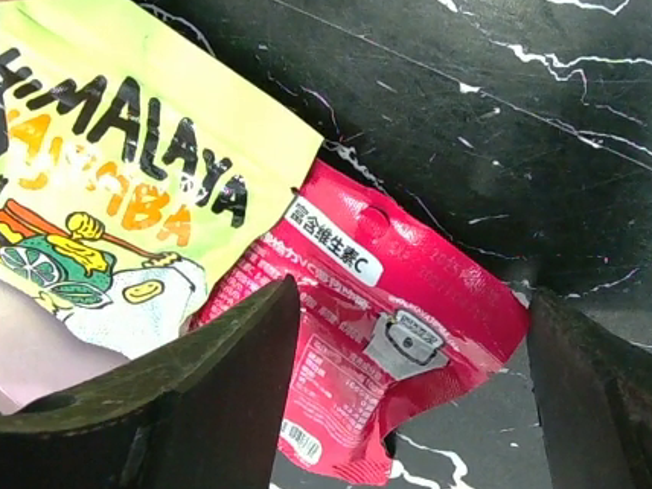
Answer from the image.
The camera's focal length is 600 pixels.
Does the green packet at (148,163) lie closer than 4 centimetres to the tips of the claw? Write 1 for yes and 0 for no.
0
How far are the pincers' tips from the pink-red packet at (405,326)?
0.7 centimetres
